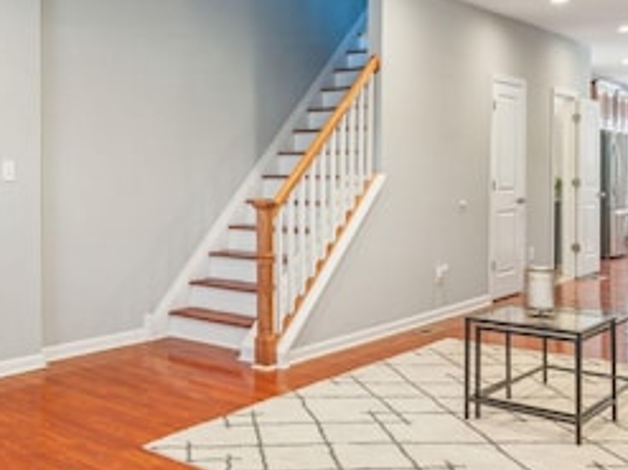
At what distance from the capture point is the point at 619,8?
7147 millimetres

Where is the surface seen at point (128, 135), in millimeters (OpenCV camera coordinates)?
(-1294, -686, 5020)

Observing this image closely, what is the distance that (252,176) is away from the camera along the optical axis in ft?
20.2

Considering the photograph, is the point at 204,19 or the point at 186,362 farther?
the point at 204,19

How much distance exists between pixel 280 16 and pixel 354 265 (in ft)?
7.83

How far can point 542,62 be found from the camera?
809cm

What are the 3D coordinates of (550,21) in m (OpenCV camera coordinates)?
(2.16, -2.06, 7.64)

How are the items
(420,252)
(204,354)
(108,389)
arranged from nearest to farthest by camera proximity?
(108,389), (204,354), (420,252)

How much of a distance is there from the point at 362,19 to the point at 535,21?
5.25 feet

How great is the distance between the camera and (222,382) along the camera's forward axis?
428 centimetres

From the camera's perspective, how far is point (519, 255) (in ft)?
25.3

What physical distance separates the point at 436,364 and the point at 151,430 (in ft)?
6.74

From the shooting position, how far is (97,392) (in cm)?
398

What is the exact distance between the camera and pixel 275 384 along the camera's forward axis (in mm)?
4287

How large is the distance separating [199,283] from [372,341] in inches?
49.9

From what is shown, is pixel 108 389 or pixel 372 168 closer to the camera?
pixel 108 389

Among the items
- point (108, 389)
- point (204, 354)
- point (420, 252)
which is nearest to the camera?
point (108, 389)

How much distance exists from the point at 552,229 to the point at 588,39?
7.08 feet

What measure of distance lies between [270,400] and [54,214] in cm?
181

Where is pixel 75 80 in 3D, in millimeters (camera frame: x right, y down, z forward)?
(-1555, -1007, 4609)

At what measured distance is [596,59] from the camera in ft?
34.0

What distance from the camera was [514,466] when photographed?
10.9 feet

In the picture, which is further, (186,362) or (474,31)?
(474,31)
